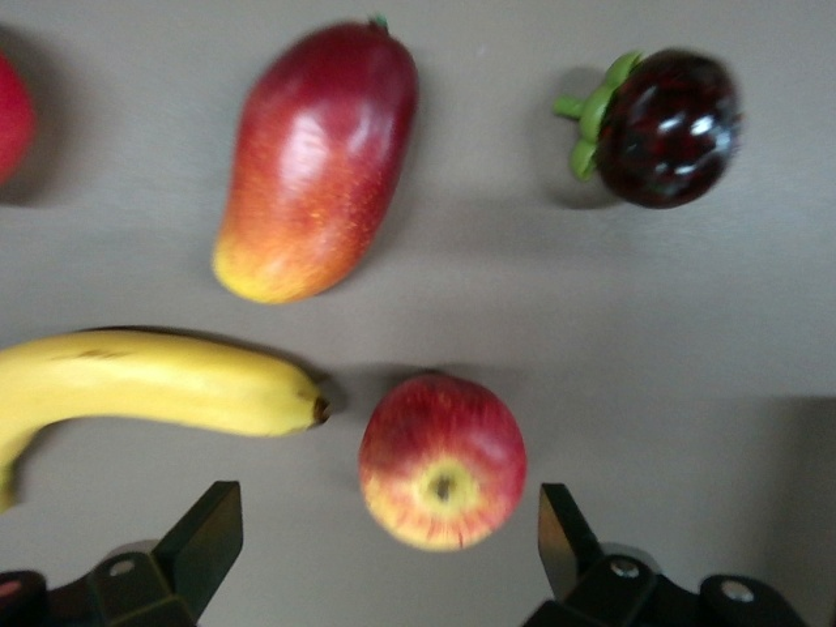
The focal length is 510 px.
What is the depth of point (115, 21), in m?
0.223
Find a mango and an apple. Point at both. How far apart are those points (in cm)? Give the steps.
Mango: pixel (318, 160), depth ≈ 18.6 cm
Apple: pixel (442, 460), depth ≈ 20.4 cm
Gap in the image plane ≈ 12.4 cm
Depth gap = 20.4 − 18.6 = 1.8 cm
Total distance = √(gap in the image plane² + depth gap²) = √(12.4² + 1.8²) = 12.5 cm
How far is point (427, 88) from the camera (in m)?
0.233
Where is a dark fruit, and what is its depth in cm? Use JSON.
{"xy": [666, 109], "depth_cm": 19.0}
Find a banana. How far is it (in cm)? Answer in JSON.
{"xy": [144, 380], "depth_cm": 22.3}
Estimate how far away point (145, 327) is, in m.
0.253
